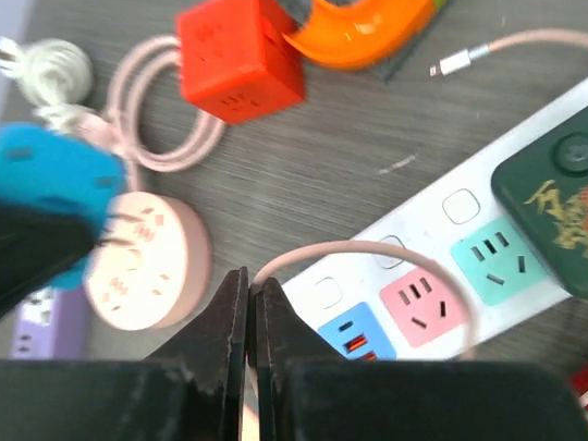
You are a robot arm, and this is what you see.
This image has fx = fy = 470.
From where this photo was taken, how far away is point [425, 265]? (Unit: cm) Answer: 24.2 centimetres or so.
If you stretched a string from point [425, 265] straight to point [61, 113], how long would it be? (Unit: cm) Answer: Straight line: 30.5 centimetres.
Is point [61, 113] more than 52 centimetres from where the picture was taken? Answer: No
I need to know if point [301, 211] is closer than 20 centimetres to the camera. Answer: No
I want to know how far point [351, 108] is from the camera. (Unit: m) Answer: 0.304 metres, roughly.
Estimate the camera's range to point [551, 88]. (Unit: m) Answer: It's 0.257 metres away.
